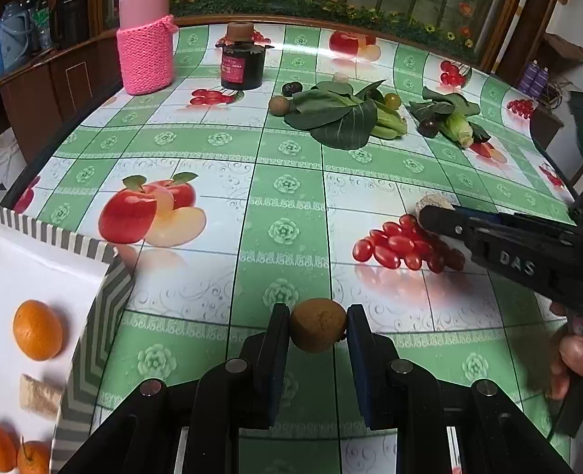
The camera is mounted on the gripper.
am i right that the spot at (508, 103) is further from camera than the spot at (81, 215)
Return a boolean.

True

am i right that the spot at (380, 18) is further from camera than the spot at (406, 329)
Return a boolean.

True

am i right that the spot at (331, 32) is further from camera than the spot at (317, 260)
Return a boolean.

True

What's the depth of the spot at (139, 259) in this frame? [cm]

16.8 cm.

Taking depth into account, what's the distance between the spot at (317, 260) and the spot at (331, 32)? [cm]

41.9 cm.

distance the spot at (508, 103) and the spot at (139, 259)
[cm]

66.9 cm.

